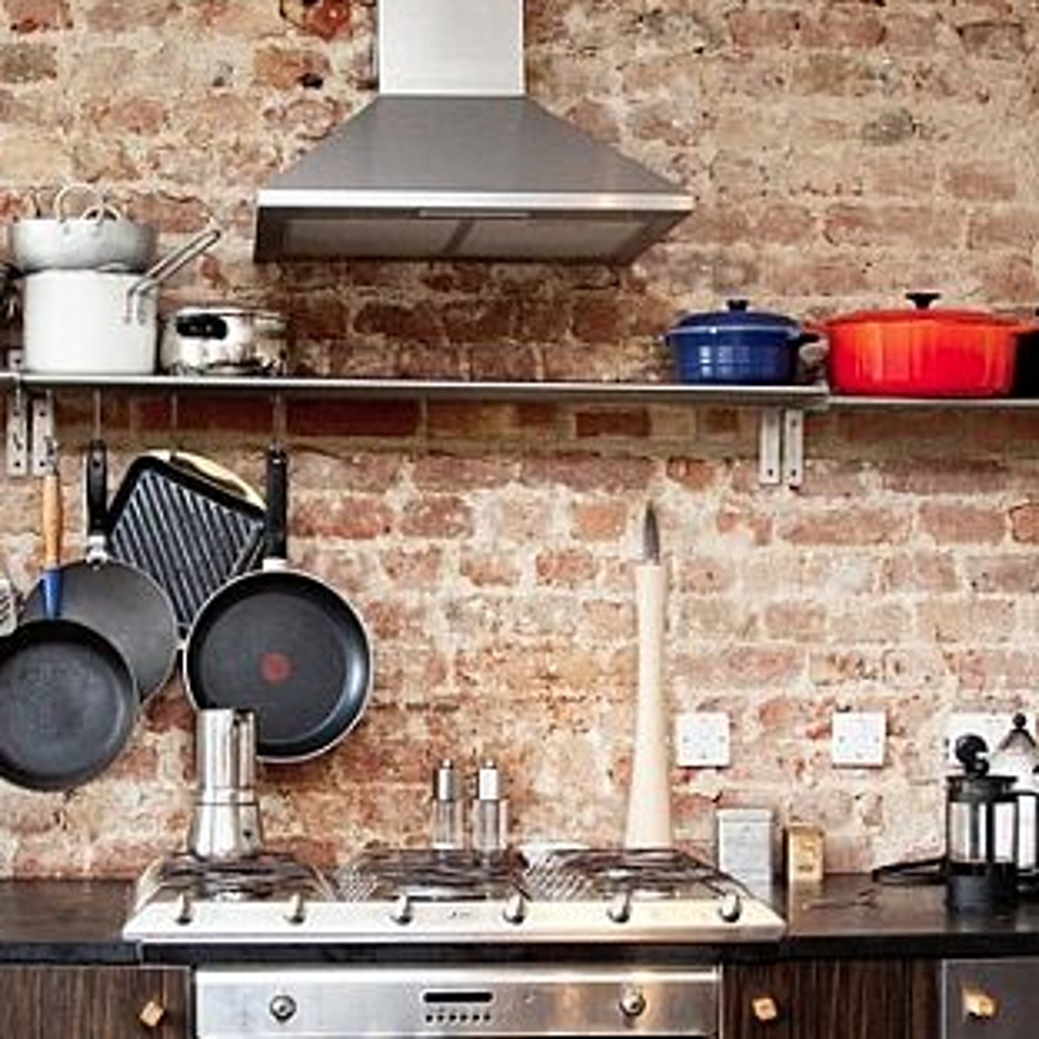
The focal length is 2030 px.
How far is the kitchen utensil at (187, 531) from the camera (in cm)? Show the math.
Endpoints: (131, 460), (238, 577)
True span ≈ 27.1 cm
Span in pixels = √((238 − 131)² + (577 − 460)²) = 159 px
Distance = focal length × true span / span in pixels = 2030 × 27.1 / 159 = 346.0 cm
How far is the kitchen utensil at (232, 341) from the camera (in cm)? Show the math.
Endpoints: (160, 340), (288, 343)
True span ≈ 20.6 cm
Span in pixels = √((288 − 160)² + (343 − 340)²) = 128 px
Distance = focal length × true span / span in pixels = 2030 × 20.6 / 128 = 326.7 cm
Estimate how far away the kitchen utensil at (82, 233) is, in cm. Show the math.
Endpoints: (8, 231), (156, 232)
True span ≈ 23.7 cm
Span in pixels = √((156 − 8)² + (232 − 231)²) = 148 px
Distance = focal length × true span / span in pixels = 2030 × 23.7 / 148 = 325.1 cm
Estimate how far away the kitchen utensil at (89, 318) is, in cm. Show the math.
Endpoints: (19, 328), (160, 329)
True span ≈ 22.4 cm
Span in pixels = √((160 − 19)² + (329 − 328)²) = 141 px
Distance = focal length × true span / span in pixels = 2030 × 22.4 / 141 = 322.5 cm
